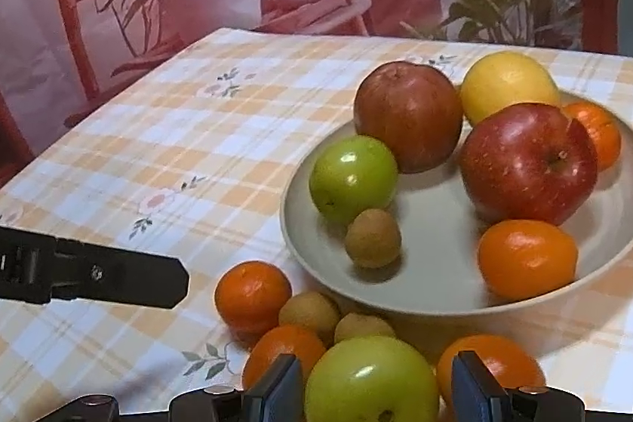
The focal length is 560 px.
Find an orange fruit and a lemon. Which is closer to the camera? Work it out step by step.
Orange fruit: at (526, 258), depth ≈ 22.3 cm
Lemon: at (505, 78), depth ≈ 30.0 cm
Comparison: 22.3 < 30.0
Closer to the camera: orange fruit
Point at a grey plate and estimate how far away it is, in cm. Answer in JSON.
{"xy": [434, 282], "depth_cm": 26.3}
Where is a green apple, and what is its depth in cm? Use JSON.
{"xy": [371, 401], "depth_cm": 17.9}
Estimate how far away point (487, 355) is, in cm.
19.2
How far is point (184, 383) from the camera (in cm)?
25.0
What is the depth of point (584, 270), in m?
0.24
